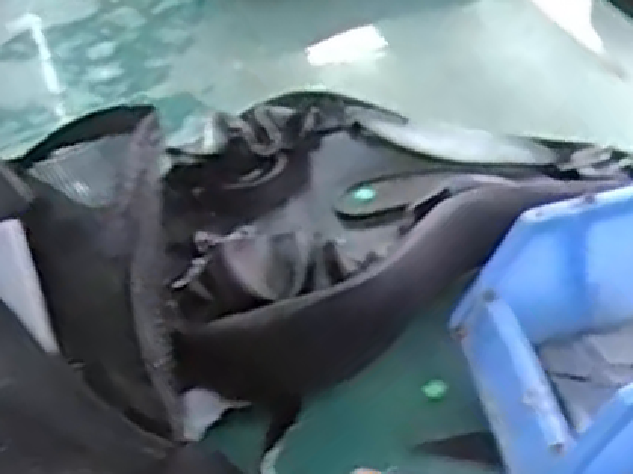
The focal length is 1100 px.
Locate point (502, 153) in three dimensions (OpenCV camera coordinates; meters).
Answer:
(0.097, -0.044, 0.570)

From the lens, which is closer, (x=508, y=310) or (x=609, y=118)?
(x=508, y=310)

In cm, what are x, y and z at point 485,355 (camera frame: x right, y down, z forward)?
(7.2, 5.0, 46.3)

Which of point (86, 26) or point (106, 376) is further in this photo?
point (86, 26)

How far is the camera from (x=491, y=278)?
47.4cm

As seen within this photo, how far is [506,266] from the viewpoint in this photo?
1.539 feet

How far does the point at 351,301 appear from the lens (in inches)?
18.36

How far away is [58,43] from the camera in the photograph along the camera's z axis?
89.3 cm

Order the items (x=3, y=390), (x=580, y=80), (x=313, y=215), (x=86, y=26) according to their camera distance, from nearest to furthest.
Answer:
1. (x=3, y=390)
2. (x=313, y=215)
3. (x=580, y=80)
4. (x=86, y=26)

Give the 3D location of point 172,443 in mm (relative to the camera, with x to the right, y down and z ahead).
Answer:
(-57, 83, 451)

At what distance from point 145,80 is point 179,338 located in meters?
0.387

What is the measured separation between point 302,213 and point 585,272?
0.504 feet

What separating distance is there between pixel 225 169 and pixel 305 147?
4.3cm

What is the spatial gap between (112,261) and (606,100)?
0.453 meters

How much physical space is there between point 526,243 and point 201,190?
7.54 inches

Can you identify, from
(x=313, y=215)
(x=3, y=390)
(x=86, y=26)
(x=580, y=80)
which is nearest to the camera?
(x=3, y=390)

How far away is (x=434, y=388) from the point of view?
497 mm

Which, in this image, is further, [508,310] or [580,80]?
[580,80]

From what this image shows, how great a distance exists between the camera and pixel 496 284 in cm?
47.3

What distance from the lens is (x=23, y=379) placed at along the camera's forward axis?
461 mm

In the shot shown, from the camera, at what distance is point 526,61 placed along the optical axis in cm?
78.5

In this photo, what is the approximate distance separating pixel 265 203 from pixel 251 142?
3.9cm

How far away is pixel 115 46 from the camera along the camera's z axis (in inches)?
34.59
